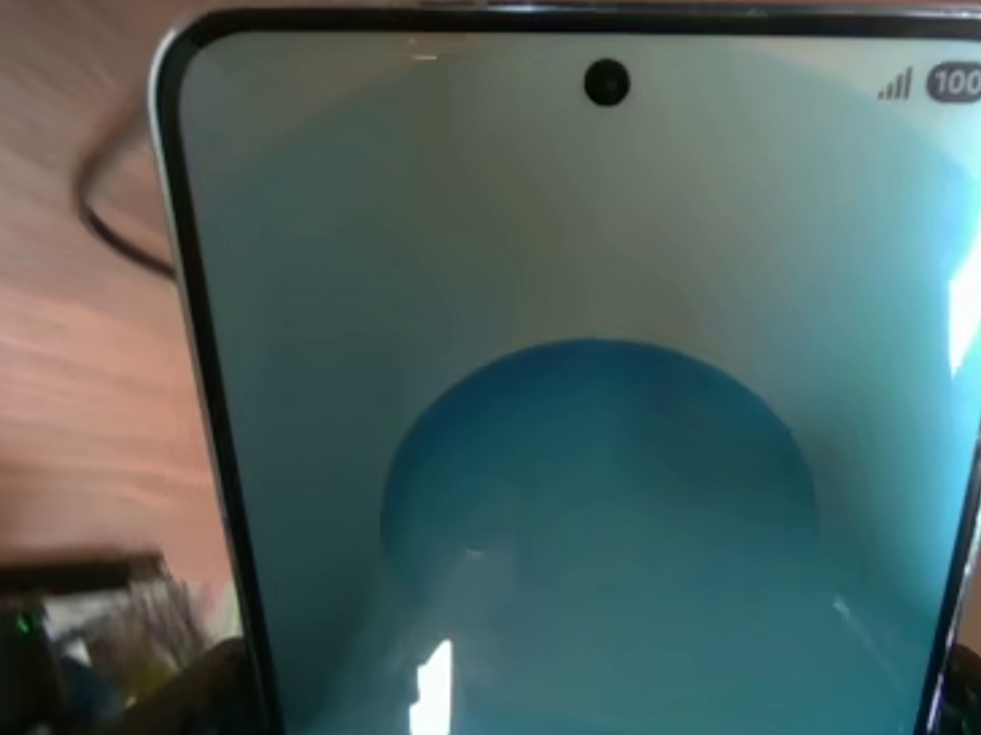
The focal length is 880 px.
> lateral delta fingertips to the phone @ (610,246)
Use cm.
Right: 0.2 cm
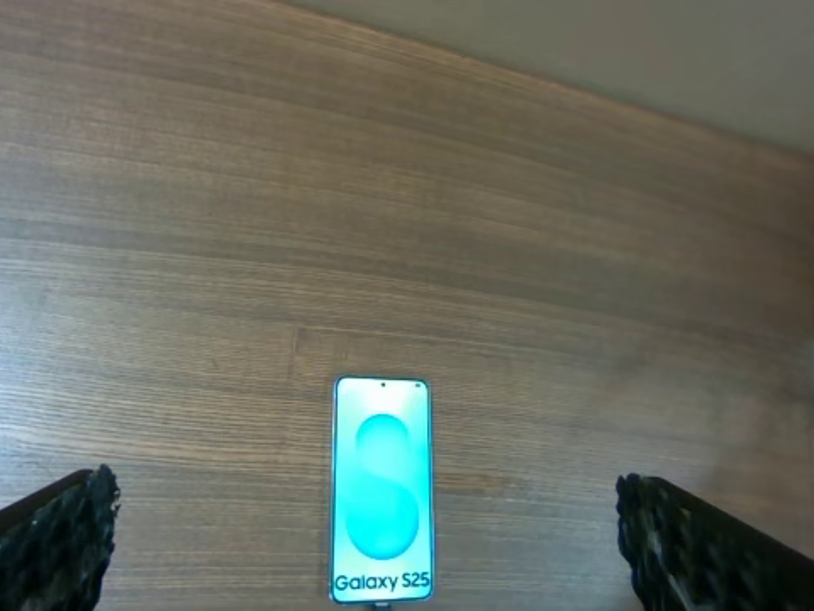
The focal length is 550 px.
> lateral delta fingertips to the phone @ (384,486)
Use cm.
Right: 0.6 cm
